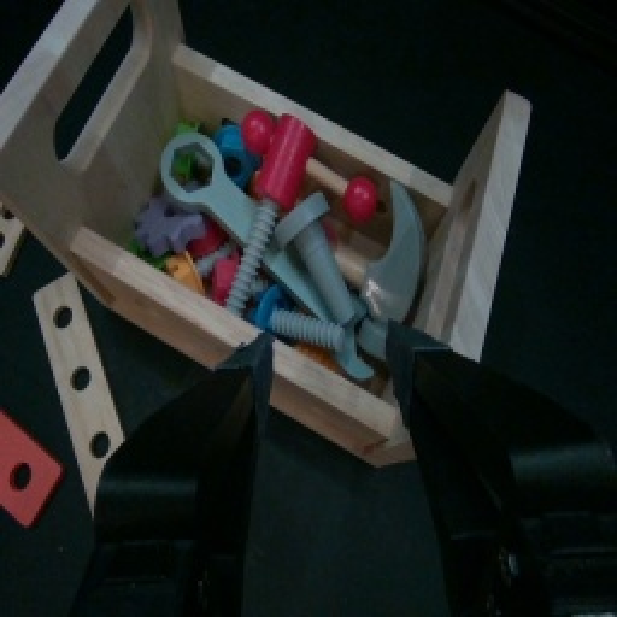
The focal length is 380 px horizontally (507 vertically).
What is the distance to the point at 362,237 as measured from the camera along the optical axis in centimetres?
27.8

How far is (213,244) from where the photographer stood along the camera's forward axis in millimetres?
243

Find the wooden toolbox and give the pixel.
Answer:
[459,218]
